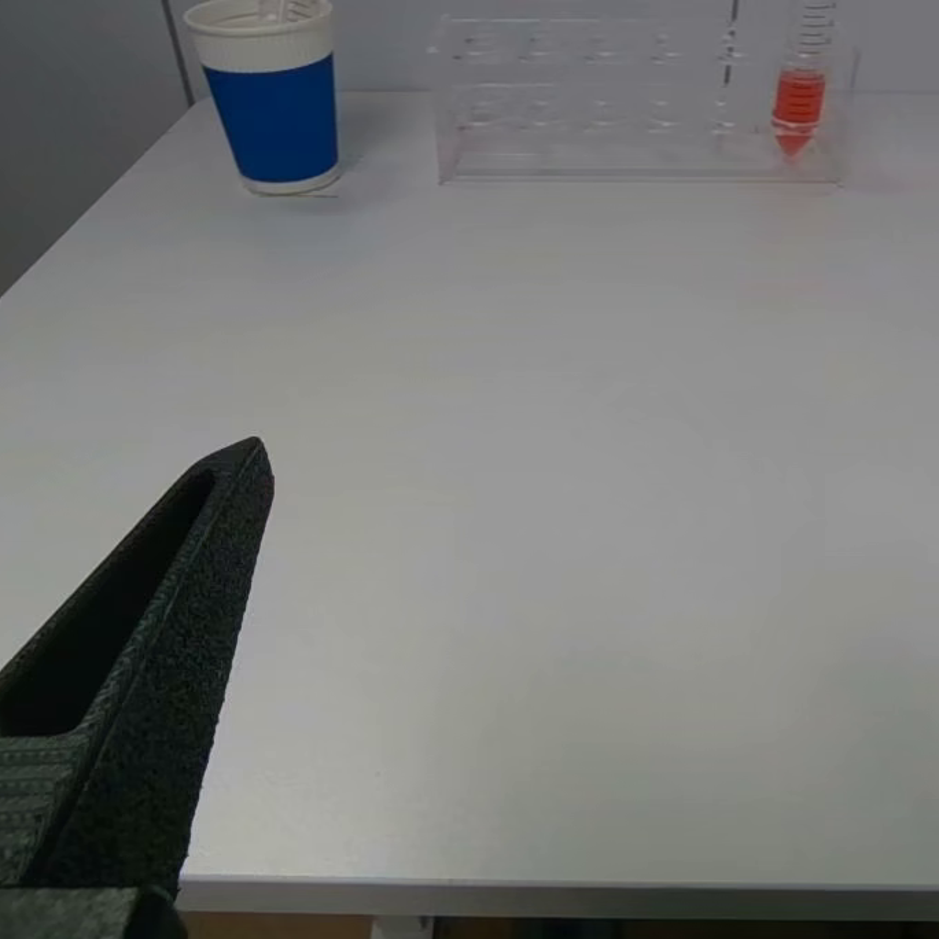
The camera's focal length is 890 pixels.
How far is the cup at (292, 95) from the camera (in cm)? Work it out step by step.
Real size ≈ 6.6 cm
Edge pixels: (212, 99), (336, 93)
Apparent size = √((336 − 212)² + (99 − 93)²) = 124 px
Distance from the camera = focal length × real size ÷ apparent size = 890 × 6.6 ÷ 124 = 47.4 cm
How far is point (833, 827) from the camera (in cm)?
21.9
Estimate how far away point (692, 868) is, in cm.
21.1
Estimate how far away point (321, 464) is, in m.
0.33
